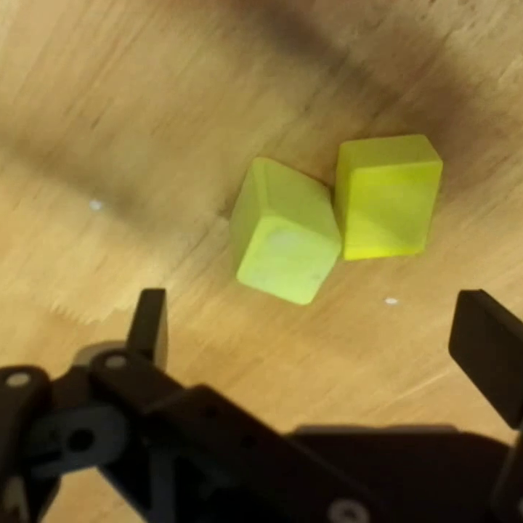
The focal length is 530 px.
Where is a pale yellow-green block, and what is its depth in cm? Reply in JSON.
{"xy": [283, 222], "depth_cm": 15.5}
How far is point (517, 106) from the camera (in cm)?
16.8
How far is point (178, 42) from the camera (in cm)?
15.1
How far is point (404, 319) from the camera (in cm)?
23.7
